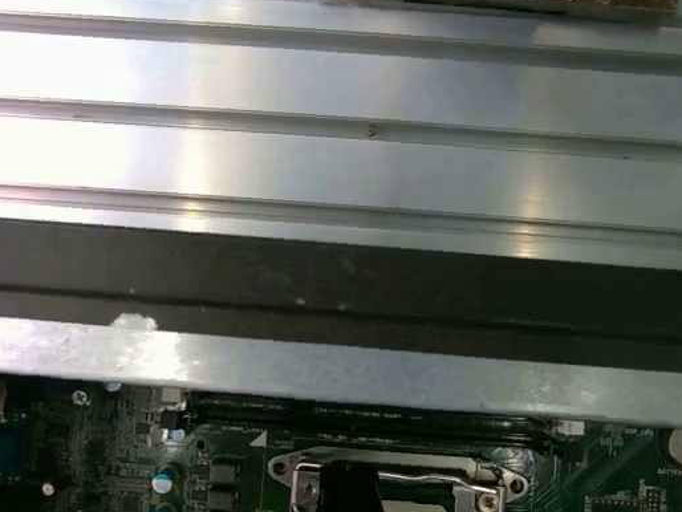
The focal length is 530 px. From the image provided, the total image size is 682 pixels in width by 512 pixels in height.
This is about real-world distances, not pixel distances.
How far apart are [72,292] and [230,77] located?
0.667ft

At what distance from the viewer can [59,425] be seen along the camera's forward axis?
7.89 inches

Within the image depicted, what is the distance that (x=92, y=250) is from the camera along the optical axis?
0.061m

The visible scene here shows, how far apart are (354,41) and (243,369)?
217 millimetres

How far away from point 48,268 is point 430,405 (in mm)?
48

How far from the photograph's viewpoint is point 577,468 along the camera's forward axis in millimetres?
208

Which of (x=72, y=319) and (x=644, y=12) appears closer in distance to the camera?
(x=72, y=319)

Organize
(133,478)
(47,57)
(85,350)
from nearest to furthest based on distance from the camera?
1. (85,350)
2. (133,478)
3. (47,57)

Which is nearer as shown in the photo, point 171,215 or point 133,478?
point 133,478

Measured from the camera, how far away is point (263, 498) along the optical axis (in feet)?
0.661

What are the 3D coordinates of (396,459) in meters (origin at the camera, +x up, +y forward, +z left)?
(-0.080, 0.204, -0.022)

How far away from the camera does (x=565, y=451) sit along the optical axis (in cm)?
20.8

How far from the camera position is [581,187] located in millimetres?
251

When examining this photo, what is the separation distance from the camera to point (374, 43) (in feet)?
0.811

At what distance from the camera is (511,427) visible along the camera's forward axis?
206mm

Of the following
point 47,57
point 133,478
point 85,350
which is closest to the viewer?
point 85,350

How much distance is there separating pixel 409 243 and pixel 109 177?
0.469 ft

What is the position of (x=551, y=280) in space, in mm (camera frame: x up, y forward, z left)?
(-3, 62, -24)

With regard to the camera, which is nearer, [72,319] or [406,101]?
[72,319]

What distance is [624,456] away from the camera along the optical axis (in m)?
0.209

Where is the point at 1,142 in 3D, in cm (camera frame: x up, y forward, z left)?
(5.3, 24.0, 15.9)

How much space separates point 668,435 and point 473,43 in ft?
0.607

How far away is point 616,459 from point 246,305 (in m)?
0.205
